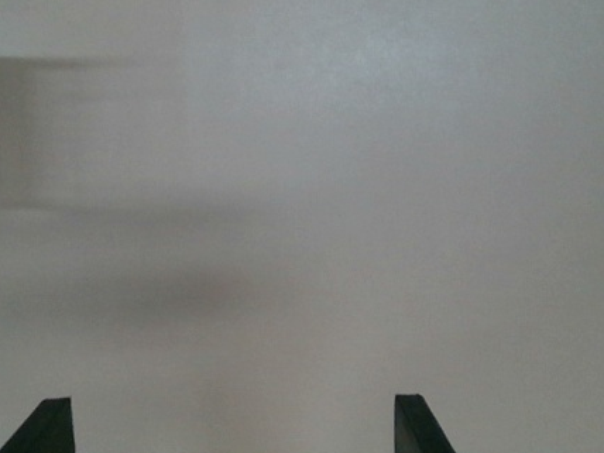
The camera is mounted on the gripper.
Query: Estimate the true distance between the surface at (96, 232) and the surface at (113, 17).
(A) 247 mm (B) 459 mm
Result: A
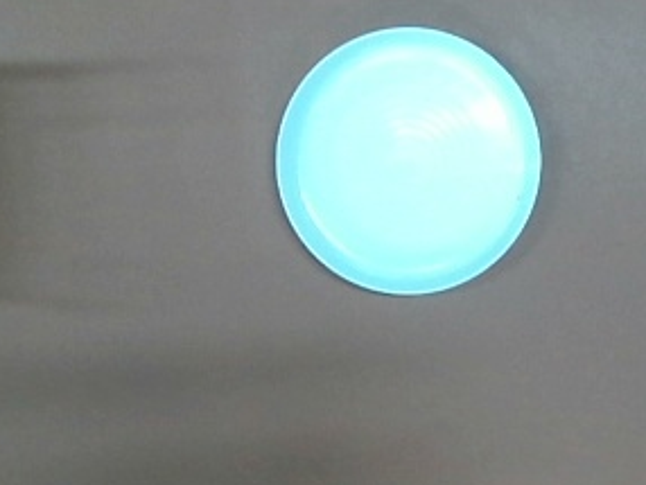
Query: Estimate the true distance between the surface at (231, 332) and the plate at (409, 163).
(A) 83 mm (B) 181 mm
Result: B
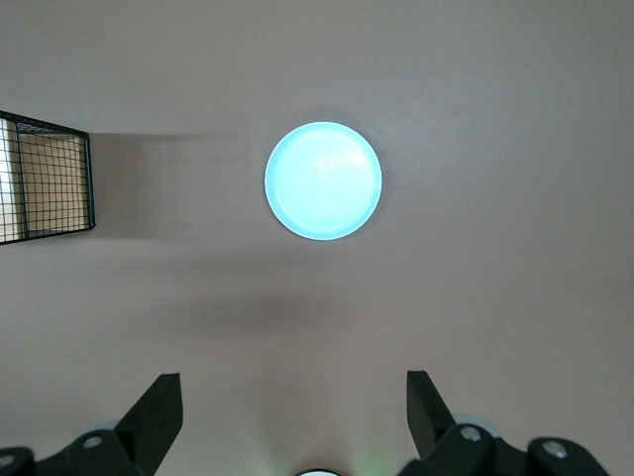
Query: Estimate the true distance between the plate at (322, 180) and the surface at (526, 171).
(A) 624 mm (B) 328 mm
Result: B
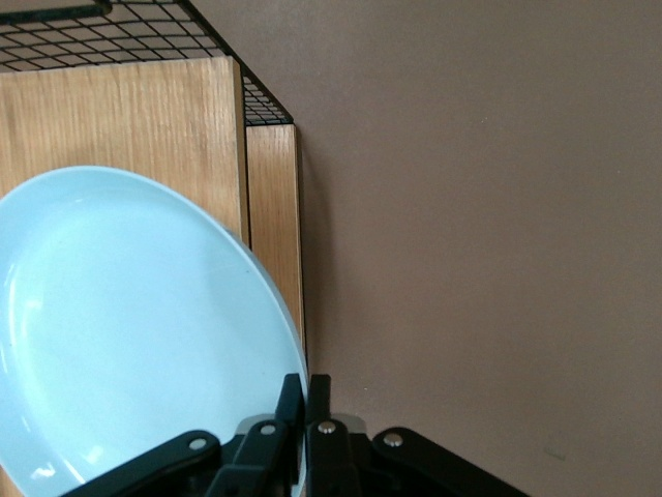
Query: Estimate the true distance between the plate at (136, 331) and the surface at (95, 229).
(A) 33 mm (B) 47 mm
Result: B
